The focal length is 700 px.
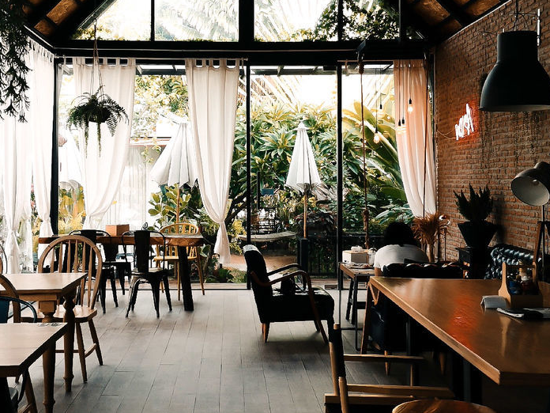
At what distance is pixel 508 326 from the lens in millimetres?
3193

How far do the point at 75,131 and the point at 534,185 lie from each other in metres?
5.95

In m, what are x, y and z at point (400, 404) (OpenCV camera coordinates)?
(0.47, 0.74, 2.69)

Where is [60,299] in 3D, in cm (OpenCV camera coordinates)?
(-135, 58, 436)

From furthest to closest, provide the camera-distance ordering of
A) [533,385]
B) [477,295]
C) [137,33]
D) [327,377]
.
[137,33] → [327,377] → [477,295] → [533,385]

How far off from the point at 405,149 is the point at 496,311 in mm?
6049

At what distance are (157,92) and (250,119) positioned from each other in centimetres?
188

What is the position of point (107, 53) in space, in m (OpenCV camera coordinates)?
(-2.24, -2.05, 9.10)

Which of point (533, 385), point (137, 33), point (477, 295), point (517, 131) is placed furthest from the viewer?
point (137, 33)

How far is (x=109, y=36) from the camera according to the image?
9.12m

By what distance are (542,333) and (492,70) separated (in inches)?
63.1

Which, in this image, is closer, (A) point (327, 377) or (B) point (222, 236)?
(A) point (327, 377)

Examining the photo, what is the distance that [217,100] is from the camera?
30.2 feet

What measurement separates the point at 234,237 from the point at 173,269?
1.02 meters

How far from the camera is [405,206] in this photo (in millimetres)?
10362

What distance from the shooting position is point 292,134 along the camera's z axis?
1081 cm

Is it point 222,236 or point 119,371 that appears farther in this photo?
point 222,236

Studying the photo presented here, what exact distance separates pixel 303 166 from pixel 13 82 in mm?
5078

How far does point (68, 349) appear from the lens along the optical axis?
4.86 m

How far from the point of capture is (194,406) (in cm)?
450

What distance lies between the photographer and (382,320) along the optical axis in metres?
5.37

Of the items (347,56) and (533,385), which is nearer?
(533,385)

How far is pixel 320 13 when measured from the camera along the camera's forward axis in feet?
30.0
